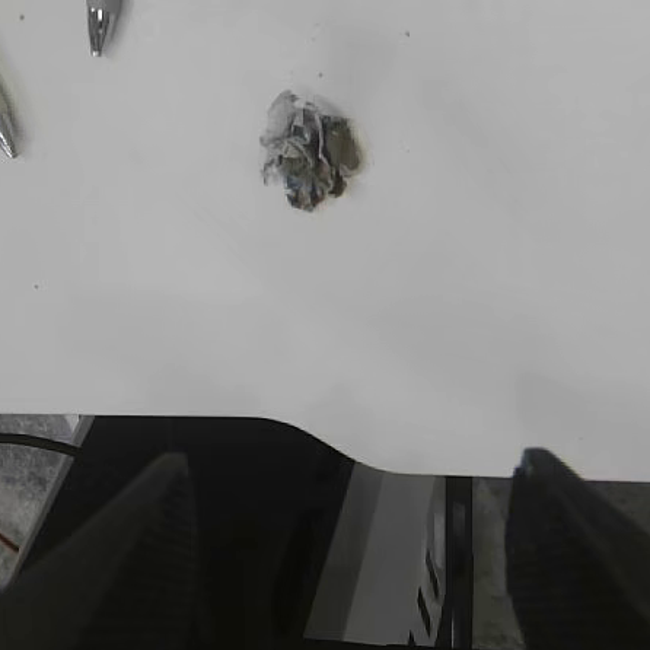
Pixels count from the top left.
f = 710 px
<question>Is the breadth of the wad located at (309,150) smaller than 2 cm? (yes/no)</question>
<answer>no</answer>
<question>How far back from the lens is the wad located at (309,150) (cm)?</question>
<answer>about 24.5 cm</answer>
